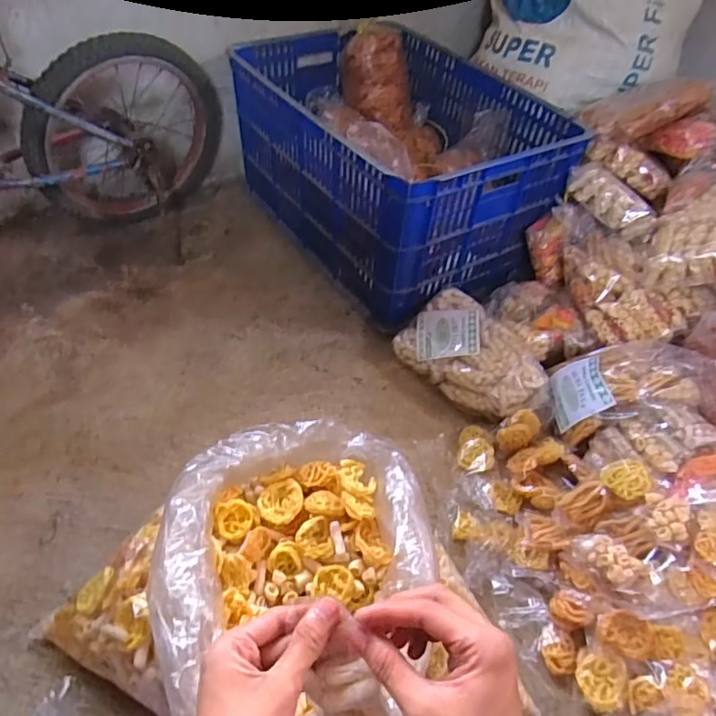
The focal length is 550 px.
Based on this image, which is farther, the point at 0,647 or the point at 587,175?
the point at 587,175

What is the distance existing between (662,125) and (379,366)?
644mm

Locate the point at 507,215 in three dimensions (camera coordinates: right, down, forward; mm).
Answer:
(255, -243, 946)

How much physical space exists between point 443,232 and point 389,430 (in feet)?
1.070

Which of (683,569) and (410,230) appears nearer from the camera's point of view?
(683,569)

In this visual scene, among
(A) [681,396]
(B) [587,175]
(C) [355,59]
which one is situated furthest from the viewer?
(C) [355,59]

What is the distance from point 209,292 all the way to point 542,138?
0.674 m

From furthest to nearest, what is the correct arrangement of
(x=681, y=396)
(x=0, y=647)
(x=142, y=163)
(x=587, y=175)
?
(x=142, y=163)
(x=587, y=175)
(x=681, y=396)
(x=0, y=647)

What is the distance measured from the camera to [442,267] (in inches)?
37.18

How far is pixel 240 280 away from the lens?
3.521 feet

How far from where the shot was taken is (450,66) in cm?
113.4

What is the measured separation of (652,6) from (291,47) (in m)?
0.668

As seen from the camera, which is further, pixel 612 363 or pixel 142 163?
pixel 142 163

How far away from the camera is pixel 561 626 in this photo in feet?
2.206

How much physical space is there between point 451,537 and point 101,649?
434 mm

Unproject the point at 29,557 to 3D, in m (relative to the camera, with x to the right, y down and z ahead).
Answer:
(-0.410, 0.249, 0.692)

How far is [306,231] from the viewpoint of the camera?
3.568ft

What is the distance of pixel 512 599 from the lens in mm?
697

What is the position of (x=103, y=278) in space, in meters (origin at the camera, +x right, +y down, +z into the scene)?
(-0.478, -0.150, 1.040)

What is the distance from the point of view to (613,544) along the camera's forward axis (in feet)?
2.286

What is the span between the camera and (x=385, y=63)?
1.143 m

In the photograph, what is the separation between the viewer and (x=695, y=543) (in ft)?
2.241

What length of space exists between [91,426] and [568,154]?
0.875 meters
